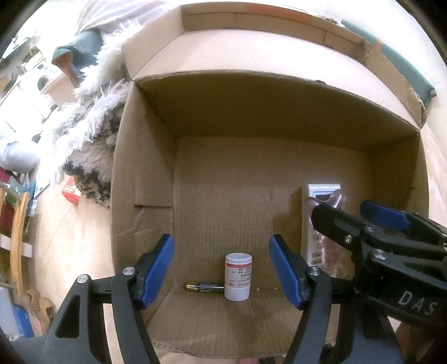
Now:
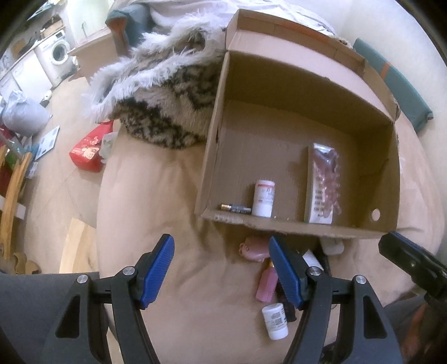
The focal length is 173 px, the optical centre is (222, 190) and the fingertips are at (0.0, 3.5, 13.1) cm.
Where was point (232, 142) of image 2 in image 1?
[190, 203]
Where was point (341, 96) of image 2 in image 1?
[342, 103]
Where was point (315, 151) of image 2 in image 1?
[310, 199]
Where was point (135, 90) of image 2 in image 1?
[71, 152]
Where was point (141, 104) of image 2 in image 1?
[78, 171]
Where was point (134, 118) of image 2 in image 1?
[82, 182]
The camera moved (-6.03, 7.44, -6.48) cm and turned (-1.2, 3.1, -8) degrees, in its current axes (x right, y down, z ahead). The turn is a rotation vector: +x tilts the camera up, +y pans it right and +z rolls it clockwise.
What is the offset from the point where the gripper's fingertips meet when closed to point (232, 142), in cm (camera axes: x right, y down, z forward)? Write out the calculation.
Match in image 1: (190, 203)
Lens distortion: small
Corrected for the turn = (190, 203) rotated by (1.2, -3.1, 8) degrees = (179, 194)
Disparity in x = 179 - 232 = -53 px
Pixels from centre = 179 - 222 = -43 px
Depth = (focal length · move right - pixels from centre · move ahead) / disparity = (173 · (-6.03) - (-43) · (-6.48)) / (-53) = (-1043.19 - 278.64) / (-53) = -1321.83 / (-53) = 24.9 cm
Right of the camera ≈ 1.4 cm
Down from the camera ≈ -7.1 cm
Offset = (right, down, depth) - fingertips = (1.4, -7.1, 24.9) - (0.0, 3.5, 13.1) = (1.4, -10.6, 11.8) cm
Between the fingers? no
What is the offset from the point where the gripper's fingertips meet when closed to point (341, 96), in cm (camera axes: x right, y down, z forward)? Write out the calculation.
Match in image 1: (342, 103)
Lens distortion: too large to triangulate
Estimated depth ≈ 16.8 cm
Right of the camera ≈ 16.3 cm
Down from the camera ≈ -12.8 cm
Offset = (right, down, depth) - fingertips = (16.3, -12.8, 16.8) - (0.0, 3.5, 13.1) = (16.3, -16.3, 3.7) cm
Between the fingers? no
